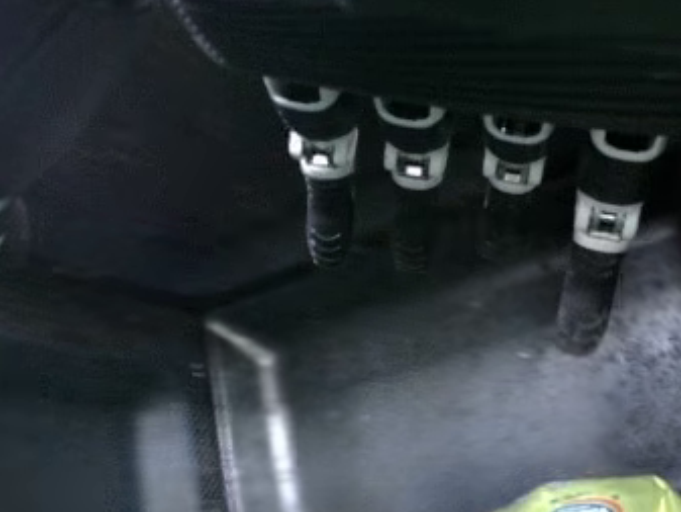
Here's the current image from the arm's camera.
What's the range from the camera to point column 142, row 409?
Somewhere near 36.3 centimeters.
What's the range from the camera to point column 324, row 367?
Somewhere near 40.2 centimeters.
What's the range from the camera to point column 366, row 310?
Somewhere near 39.5 centimeters.
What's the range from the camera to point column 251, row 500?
Somewhere near 38.4 centimeters.
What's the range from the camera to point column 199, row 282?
Somewhere near 37.8 centimeters.
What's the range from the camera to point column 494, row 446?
Somewhere near 34.6 centimeters.
